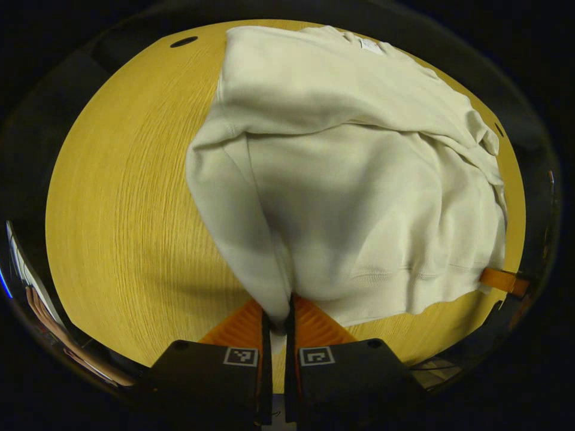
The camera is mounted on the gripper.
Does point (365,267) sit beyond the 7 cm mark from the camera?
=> Yes
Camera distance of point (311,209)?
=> About 15.4 cm
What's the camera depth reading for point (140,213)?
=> About 14.1 cm
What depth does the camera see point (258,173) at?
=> About 14.6 cm
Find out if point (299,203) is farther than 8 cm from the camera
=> Yes
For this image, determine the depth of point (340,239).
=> About 15.3 cm
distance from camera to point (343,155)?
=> About 15.4 cm
